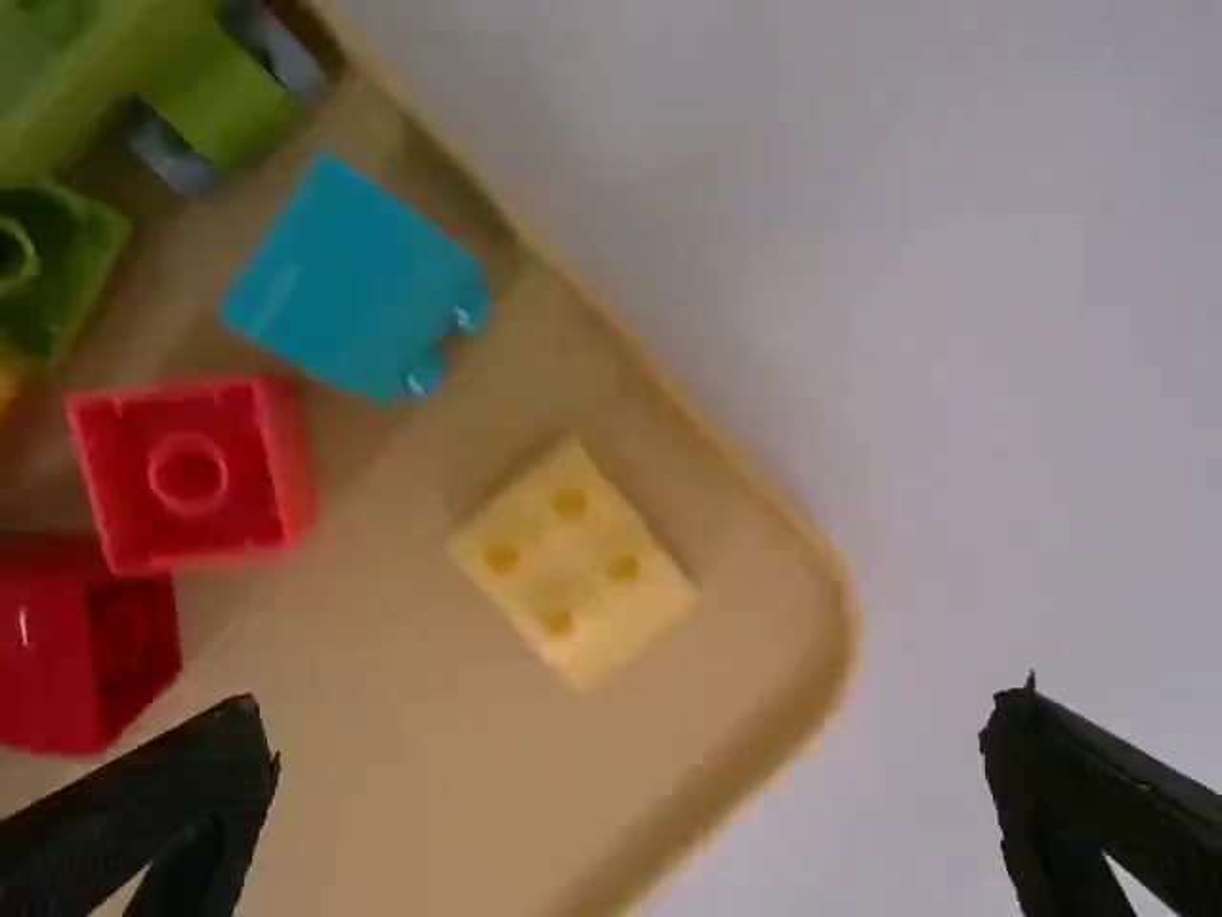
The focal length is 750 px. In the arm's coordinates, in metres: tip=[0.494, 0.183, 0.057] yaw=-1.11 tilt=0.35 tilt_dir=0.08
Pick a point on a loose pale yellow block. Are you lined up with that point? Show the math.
Loose pale yellow block: pixel (573, 564)
Spot straight below the gripper: (592, 602)
Gap right in the image ≈ -0.004 m
Gap up in the image ≈ 0.008 m
Image right, in the arm's axes = (cos(yaw), sin(yaw)) = (cos(-1.11), sin(-1.11)) = (0.445, -0.896)
Image up, in the arm's axes = (-sin(yaw), cos(yaw)) = (0.896, 0.445)
Move = gap right × image right + gap up × image up = -0.004 × (0.445, -0.896) + 0.008 × (0.896, 0.445) = (0.005, 0.007) m
Target = tip + move = (0.494, 0.183) + (0.005, 0.007) = (0.499, 0.190) m
Distance to move = √(0.005² + 0.007²) = 0.009 m
Lined up (within 0.02 m)? 0.009 < 0.02, so yes
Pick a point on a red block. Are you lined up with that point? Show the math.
Red block: pixel (189, 478)
Spot straight below the gripper: (592, 602)
Gap right in the image ≈ -0.073 m
Gap up in the image ≈ 0.028 m
Image right, in the arm's axes = (cos(yaw), sin(yaw)) = (cos(-1.11), sin(-1.11)) = (0.445, -0.896)
Image up, in the arm's axes = (-sin(yaw), cos(yaw)) = (0.896, 0.445)
Move = gap right × image right + gap up × image up = -0.073 × (0.445, -0.896) + 0.028 × (0.896, 0.445) = (-0.007, 0.078) m
Target = tip + move = (0.494, 0.183) + (-0.007, 0.078) = (0.487, 0.261) m
Distance to move = √((-0.007)² + 0.078²) = 0.078 m
Lined up (within 0.02 m)? 0.078 ≥ 0.02, so no
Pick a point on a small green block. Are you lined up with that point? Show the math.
Small green block: pixel (56, 287)
Spot straight below the gripper: (592, 602)
Gap right in the image ≈ -0.096 m
Gap up in the image ≈ 0.062 m
Image right, in the arm's axes = (cos(yaw), sin(yaw)) = (cos(-1.11), sin(-1.11)) = (0.445, -0.896)
Image up, in the arm's axes = (-sin(yaw), cos(yaw)) = (0.896, 0.445)
Move = gap right × image right + gap up × image up = -0.096 × (0.445, -0.896) + 0.062 × (0.896, 0.445) = (0.013, 0.114) m
Target = tip + move = (0.494, 0.183) + (0.013, 0.114) = (0.507, 0.297) m
Distance to move = √(0.013² + 0.114²) = 0.115 m
Lined up (within 0.02 m)? 0.115 ≥ 0.02, so no
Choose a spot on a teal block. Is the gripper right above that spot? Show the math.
Teal block: pixel (354, 279)
Spot straight below the gripper: (592, 602)
Gap right in the image ≈ -0.041 m
Gap up in the image ≈ 0.062 m
Image right, in the arm's axes = (cos(yaw), sin(yaw)) = (cos(-1.11), sin(-1.11)) = (0.445, -0.896)
Image up, in the arm's axes = (-sin(yaw), cos(yaw)) = (0.896, 0.445)
Move = gap right × image right + gap up × image up = -0.041 × (0.445, -0.896) + 0.062 × (0.896, 0.445) = (0.037, 0.064) m
Target = tip + move = (0.494, 0.183) + (0.037, 0.064) = (0.531, 0.247) m
Distance to move = √(0.037² + 0.064²) = 0.074 m
Lined up (within 0.02 m)? 0.074 ≥ 0.02, so no
